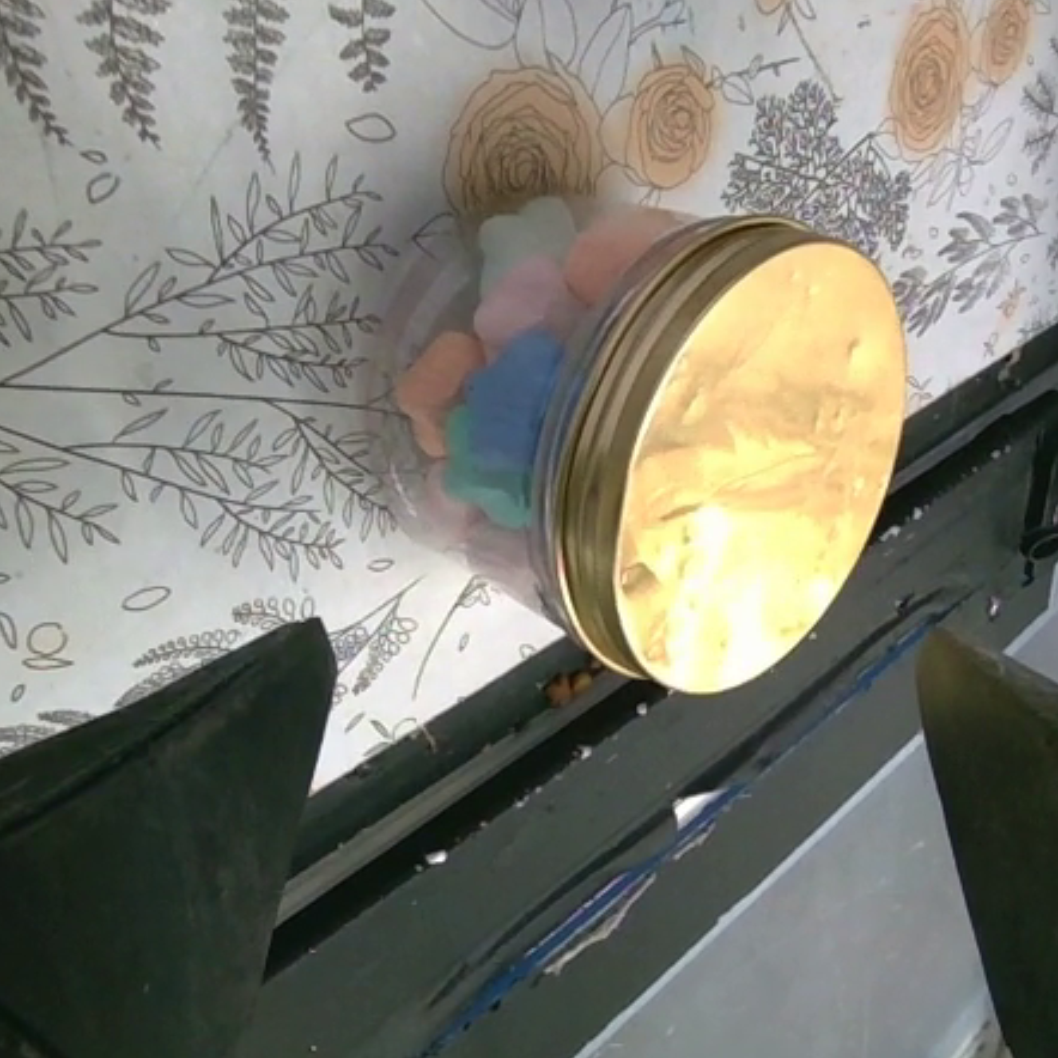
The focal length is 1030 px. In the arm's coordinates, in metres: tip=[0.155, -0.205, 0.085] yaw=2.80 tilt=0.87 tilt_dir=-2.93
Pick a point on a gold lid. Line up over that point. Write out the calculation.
Gold lid: at (738, 484)
Where the gripper would land: (339, 489)
Gap right in the picture ≈ 0.034 m
Gap up in the picture ≈ 0.013 m
Picture right, in the arm's axes = (cos(yaw), sin(yaw)) = (cos(2.80), sin(2.80)) = (-0.942, 0.335)
Picture up, in the arm's axes = (-sin(yaw), cos(yaw)) = (-0.335, -0.942)
Move = gap right × picture right + gap up × picture up = 0.034 × (-0.942, 0.335) + 0.013 × (-0.335, -0.942) = (-0.036, -0.001) m
New position = tip + move = (0.155, -0.205) + (-0.036, -0.001) = (0.119, -0.206) m
Length of the move = √((-0.036)² + (-0.001)²) = 0.036 m
Lined up before the move (within 0.02 m)? 0.036 ≥ 0.02, so no
